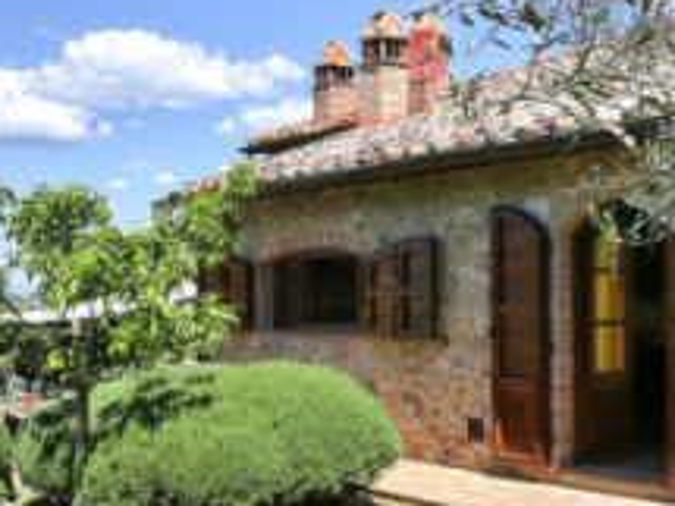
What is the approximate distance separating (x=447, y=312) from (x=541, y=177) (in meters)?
1.93

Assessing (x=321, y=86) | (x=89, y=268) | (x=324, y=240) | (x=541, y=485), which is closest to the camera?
(x=89, y=268)

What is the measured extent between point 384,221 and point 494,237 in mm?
1853

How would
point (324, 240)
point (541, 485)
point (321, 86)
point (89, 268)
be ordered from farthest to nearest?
point (321, 86) > point (324, 240) > point (541, 485) > point (89, 268)

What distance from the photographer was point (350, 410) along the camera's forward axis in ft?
27.7

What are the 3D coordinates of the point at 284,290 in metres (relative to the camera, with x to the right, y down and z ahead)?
(-0.69, 0.52, 13.71)

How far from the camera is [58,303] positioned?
7.94 metres

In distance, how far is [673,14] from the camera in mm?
4170

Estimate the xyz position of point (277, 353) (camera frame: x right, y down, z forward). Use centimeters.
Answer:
(-75, 133, 1332)

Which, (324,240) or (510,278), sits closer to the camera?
(510,278)

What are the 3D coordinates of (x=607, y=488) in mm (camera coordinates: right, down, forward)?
(2471, 2152, 8951)

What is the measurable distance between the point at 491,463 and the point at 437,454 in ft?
2.77

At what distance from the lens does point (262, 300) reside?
13.7 meters

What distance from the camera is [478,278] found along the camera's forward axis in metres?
10.2

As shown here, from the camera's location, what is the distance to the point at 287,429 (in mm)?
8109

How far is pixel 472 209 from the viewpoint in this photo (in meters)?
10.2

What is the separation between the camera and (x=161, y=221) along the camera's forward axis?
28.2 feet

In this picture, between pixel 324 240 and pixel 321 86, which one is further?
pixel 321 86

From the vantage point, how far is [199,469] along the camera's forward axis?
7.80m

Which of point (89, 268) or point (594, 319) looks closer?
point (89, 268)

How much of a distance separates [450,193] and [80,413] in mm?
4315

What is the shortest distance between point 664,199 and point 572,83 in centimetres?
75

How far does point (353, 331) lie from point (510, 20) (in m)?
8.43
